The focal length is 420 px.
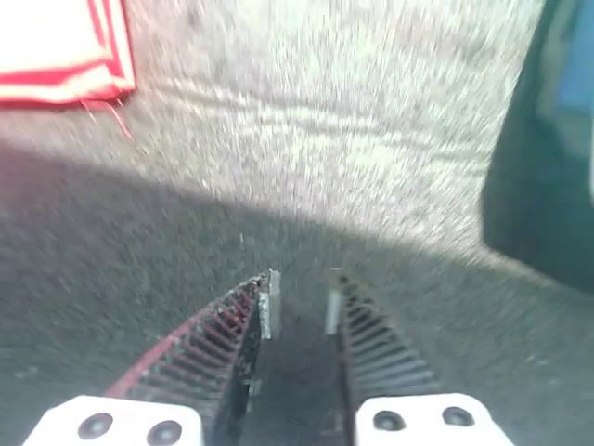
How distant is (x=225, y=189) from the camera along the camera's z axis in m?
0.182

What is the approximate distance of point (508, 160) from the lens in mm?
176

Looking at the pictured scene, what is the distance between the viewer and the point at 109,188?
18.3cm

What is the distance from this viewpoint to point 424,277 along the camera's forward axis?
0.617ft

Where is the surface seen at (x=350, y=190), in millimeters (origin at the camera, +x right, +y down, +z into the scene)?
(25, -11, 181)

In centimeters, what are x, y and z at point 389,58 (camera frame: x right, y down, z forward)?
(3.9, -6.4, 17.1)

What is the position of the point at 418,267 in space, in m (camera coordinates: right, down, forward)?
(0.056, 0.022, 0.187)

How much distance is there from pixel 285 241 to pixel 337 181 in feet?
0.114

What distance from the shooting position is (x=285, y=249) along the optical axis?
0.187 m

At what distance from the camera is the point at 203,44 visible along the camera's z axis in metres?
0.171

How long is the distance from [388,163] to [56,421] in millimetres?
145

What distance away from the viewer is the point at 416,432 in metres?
0.074

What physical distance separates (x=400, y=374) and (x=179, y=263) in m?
0.125

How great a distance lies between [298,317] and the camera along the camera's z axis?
0.632 feet

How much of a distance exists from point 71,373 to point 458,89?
214mm

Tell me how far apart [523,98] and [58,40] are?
18.7 cm

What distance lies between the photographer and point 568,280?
185 millimetres

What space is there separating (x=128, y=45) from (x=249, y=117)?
0.055m
